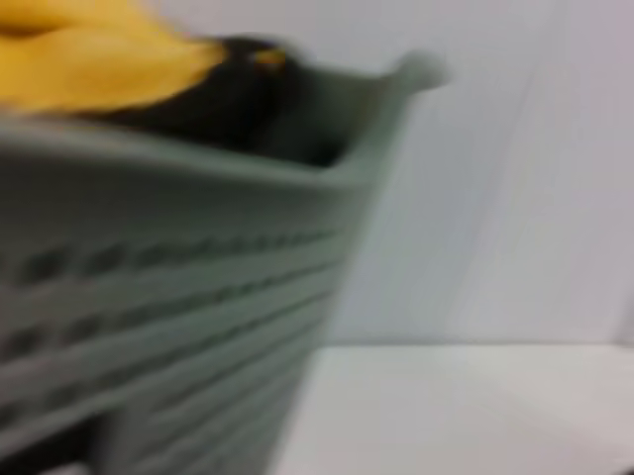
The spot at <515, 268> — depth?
24.6 inches.
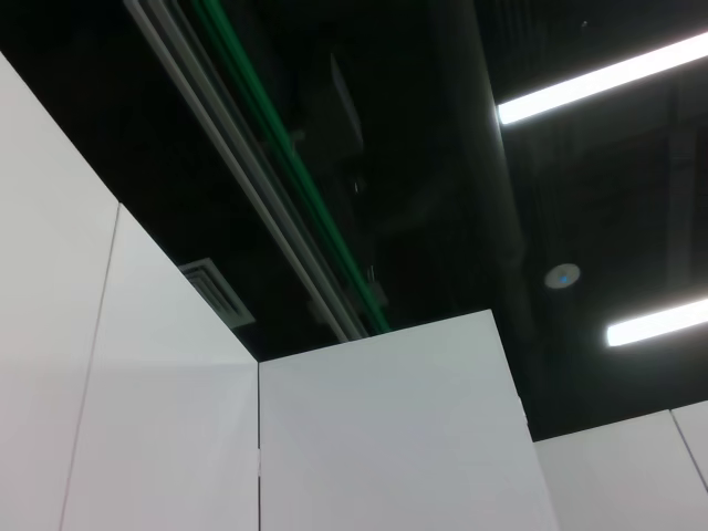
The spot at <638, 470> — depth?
57.3 inches.
